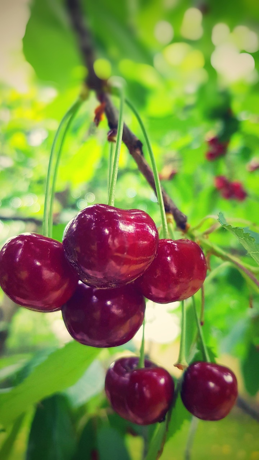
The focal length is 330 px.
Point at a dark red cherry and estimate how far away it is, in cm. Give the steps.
Pixel: (110, 244)
Edge pixels: (65, 249), (158, 239)
Size in the image = √((158 − 65)² + (249 − 239)²) = 94 px
Physical size ≈ 2.1 cm
Depth = focal length × physical size / size in the image = 330 × 2.1 / 94 = 7.4 cm
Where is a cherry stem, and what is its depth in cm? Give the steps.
Pixel: (154, 170)
Edge pixels: (126, 98), (167, 236)
Size in the image = √((167 − 126)² + (236 − 98)²) = 144 px
Physical size ≈ 4.1 cm
Depth = focal length × physical size / size in the image = 330 × 4.1 / 144 = 9.4 cm
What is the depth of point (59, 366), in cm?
11.3
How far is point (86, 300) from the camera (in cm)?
8.6
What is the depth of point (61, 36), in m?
0.086
